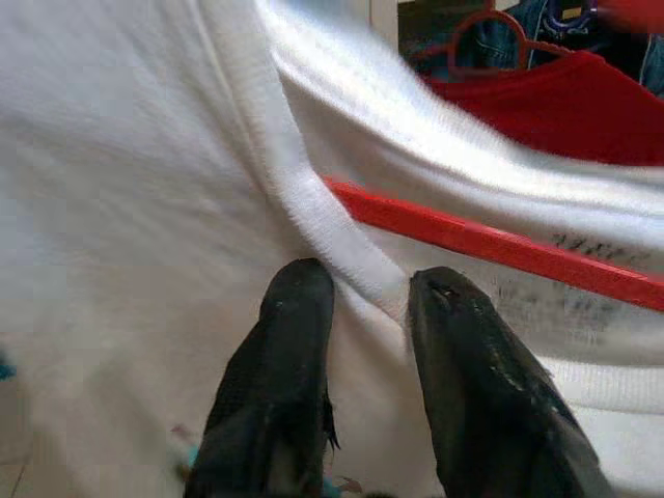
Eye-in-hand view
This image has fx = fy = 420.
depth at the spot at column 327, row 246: 9.5 centimeters
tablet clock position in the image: no tablet clock in view
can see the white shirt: yes
